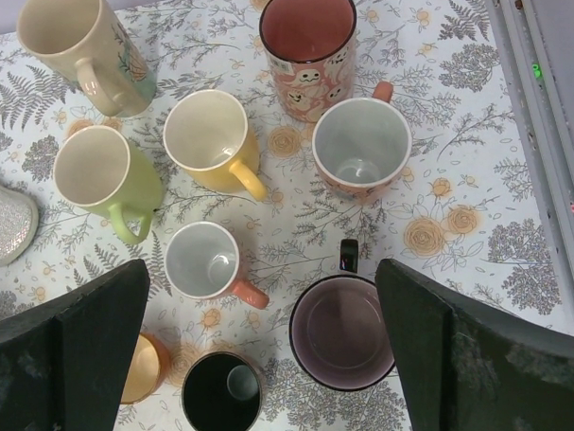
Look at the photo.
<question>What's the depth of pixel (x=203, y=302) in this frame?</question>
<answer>Around 43.1 cm.</answer>
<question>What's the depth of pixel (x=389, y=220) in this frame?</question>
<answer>Around 42.9 cm.</answer>
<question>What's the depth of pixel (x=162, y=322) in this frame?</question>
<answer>Around 43.1 cm.</answer>
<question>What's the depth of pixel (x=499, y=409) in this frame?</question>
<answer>Around 7.5 cm.</answer>
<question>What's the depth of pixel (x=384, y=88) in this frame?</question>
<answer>Around 37.9 cm.</answer>
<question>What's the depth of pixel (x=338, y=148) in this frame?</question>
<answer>Around 41.1 cm.</answer>
